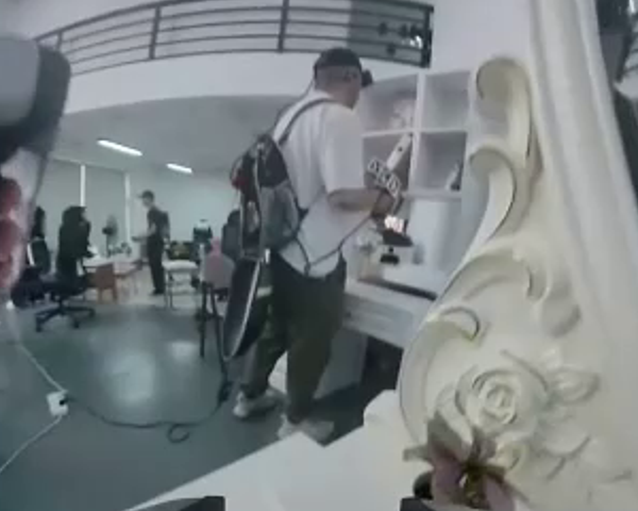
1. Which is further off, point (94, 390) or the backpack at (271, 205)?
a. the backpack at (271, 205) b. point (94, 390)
b.
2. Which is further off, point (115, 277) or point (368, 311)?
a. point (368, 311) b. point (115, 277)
b.
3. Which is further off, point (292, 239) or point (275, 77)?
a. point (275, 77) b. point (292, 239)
a.
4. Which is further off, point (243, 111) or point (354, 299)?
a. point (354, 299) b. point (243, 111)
b.
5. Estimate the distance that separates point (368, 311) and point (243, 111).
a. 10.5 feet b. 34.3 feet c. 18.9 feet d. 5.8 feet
a.
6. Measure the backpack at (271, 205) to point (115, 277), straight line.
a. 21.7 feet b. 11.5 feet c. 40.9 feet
b.
